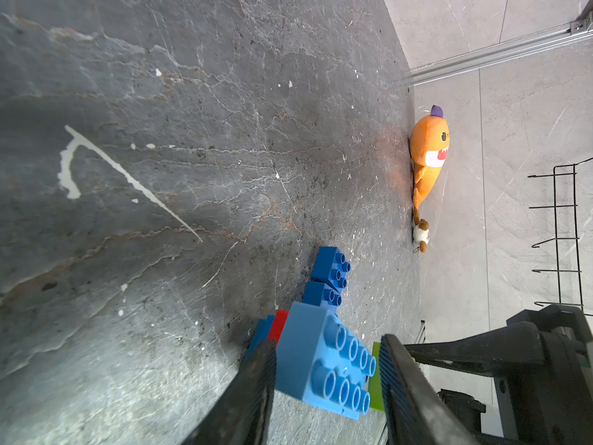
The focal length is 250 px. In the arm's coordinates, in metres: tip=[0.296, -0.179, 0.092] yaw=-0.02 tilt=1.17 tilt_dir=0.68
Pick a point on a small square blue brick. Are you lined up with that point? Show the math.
Small square blue brick: pixel (332, 267)
Where the gripper would land, going straight down: (316, 351)
Error right in the picture ≈ 0.115 m
Error up in the picture ≈ 0.025 m
Picture right, in the arm's axes = (cos(yaw), sin(yaw)) = (cos(-0.02), sin(-0.02)) = (1.000, -0.020)
Picture up, in the arm's axes = (-sin(yaw), cos(yaw)) = (0.020, 1.000)
Move = error right · picture right + error up · picture up = 0.115 · (1.000, -0.020) + 0.025 · (0.020, 1.000) = (0.116, 0.023) m
Target = tip + move = (0.296, -0.179) + (0.116, 0.023) = (0.412, -0.156) m
Length of the move = √(0.116² + 0.023²) = 0.118 m
Lined up (within 0.02 m)? 0.118 ≥ 0.02, so no
